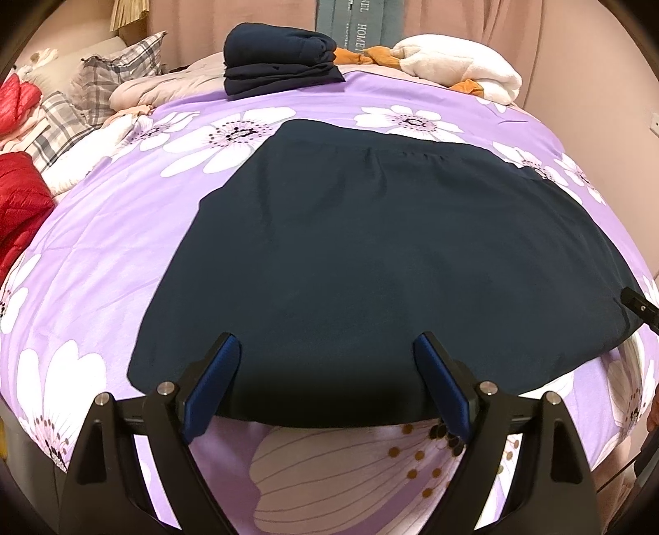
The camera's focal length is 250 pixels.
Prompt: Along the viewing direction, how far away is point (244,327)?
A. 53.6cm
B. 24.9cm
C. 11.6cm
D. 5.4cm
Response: C

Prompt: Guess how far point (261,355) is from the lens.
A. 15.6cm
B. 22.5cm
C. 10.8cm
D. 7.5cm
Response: C

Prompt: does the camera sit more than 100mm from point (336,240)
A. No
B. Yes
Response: B

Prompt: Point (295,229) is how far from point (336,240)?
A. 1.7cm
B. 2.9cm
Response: B

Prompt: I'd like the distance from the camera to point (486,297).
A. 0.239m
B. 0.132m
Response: B

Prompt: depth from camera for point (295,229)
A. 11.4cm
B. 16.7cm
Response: B

